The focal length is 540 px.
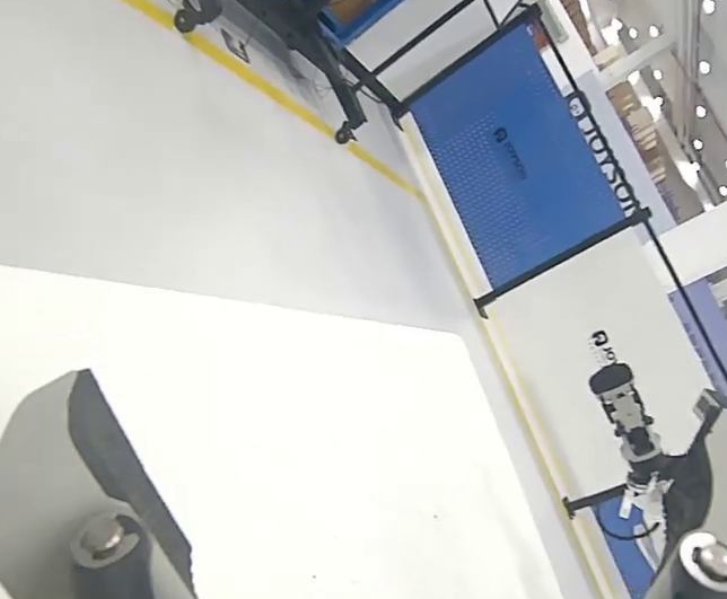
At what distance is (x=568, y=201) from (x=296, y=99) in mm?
1742

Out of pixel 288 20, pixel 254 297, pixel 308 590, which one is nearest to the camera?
pixel 308 590

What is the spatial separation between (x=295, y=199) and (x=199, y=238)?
0.660m

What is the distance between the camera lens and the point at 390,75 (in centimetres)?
377.3

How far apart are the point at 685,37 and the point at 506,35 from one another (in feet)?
11.757

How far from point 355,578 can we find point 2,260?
0.909m

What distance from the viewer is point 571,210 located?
333.4 centimetres

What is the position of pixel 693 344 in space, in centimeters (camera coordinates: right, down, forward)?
(189.8, 24.0, 292.1)

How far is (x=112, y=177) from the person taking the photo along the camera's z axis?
4.479ft

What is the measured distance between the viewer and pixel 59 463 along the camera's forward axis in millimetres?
90

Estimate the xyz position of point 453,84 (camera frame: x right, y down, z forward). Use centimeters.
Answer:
(61.7, -146.0, 387.6)

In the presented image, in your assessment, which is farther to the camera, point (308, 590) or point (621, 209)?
point (621, 209)

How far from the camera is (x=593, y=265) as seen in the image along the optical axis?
322.4 cm

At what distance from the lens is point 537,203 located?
345.5cm

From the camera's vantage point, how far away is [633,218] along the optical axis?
10.234ft

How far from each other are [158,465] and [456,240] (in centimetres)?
350.0

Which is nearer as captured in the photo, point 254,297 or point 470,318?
point 254,297

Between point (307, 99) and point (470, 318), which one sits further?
point (470, 318)

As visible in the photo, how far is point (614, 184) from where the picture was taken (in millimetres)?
3275

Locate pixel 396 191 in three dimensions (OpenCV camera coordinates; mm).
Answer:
(198, -623, 3273)

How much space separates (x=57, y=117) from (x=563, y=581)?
292.4 centimetres

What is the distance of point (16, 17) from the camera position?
54.30 inches

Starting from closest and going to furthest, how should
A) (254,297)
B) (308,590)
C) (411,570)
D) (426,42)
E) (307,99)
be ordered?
(308,590), (411,570), (254,297), (307,99), (426,42)
